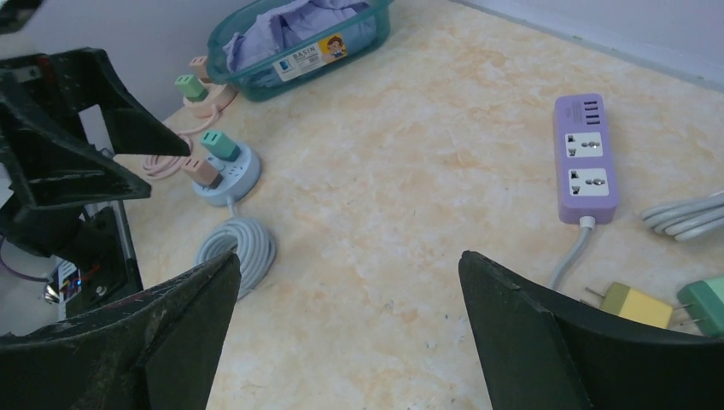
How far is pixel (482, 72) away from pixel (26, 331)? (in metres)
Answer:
Approx. 0.800 metres
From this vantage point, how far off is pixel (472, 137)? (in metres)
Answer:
Approx. 0.488 metres
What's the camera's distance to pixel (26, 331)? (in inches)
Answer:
Approx. 22.1 inches
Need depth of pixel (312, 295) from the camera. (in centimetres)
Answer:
Approx. 43.9 centimetres
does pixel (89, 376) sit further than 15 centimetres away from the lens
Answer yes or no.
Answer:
No
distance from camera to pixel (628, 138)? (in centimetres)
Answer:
Approx. 41.5 centimetres
